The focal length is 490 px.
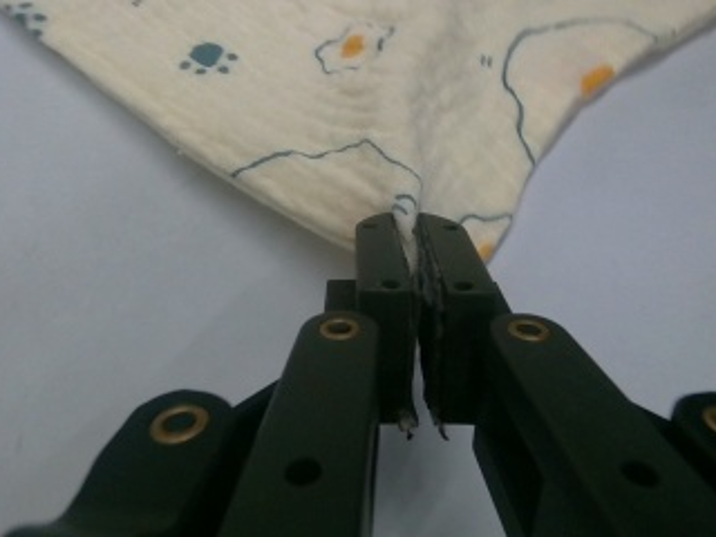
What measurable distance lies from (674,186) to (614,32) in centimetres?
6.5

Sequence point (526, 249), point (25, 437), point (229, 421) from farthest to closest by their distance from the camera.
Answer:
point (526, 249), point (25, 437), point (229, 421)

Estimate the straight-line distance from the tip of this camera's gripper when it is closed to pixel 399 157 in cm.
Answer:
3.2

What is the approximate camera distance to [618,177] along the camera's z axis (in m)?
0.152

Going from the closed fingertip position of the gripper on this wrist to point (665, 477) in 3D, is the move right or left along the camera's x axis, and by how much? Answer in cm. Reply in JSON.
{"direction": "right", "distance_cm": 1.8}

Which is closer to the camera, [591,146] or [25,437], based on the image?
[25,437]

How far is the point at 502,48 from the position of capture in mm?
166

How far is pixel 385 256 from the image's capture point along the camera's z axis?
0.304ft

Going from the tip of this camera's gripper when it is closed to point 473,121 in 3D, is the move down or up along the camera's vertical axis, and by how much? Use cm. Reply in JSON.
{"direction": "up", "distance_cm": 4.7}

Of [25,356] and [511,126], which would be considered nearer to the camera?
[25,356]

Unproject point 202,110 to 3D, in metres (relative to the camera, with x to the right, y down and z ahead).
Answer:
(-0.044, -0.044, 0.138)

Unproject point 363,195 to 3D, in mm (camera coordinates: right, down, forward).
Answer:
(1, -18, 120)

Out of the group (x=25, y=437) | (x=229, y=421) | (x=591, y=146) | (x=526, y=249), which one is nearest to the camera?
(x=229, y=421)

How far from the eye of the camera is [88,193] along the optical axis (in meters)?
0.133

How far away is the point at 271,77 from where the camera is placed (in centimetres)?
14.9

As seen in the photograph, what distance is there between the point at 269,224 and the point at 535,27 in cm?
12.5

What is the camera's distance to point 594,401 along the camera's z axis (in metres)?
0.059

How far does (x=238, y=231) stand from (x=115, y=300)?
0.034 meters

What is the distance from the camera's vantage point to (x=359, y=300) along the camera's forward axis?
0.083m

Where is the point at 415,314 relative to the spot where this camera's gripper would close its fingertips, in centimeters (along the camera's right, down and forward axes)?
(-0.3, 0.6, -2.2)

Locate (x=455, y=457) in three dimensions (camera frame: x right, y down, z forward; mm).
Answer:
(22, 43, 110)

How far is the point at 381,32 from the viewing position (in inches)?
6.47

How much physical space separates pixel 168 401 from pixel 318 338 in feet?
0.073

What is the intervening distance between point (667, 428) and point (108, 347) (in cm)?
11.2

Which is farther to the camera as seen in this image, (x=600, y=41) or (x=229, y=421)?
(x=600, y=41)

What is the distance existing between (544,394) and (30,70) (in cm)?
17.0

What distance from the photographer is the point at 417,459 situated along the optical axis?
10.9cm
